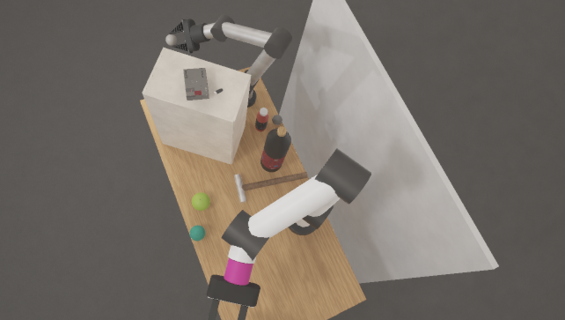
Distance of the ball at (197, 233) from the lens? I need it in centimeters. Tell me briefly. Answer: About 135 cm from the camera.
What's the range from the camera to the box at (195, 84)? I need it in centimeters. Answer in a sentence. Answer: The depth is 114 cm.
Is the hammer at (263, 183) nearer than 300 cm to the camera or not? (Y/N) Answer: Y
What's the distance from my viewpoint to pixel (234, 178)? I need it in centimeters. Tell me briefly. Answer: About 148 cm.
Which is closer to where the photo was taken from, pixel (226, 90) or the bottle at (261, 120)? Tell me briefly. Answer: Pixel (226, 90), by the look of it.
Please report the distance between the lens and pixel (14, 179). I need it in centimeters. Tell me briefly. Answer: Estimated at 206 cm.
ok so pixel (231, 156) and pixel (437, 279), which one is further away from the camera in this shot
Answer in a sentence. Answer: The more distant is pixel (437, 279).
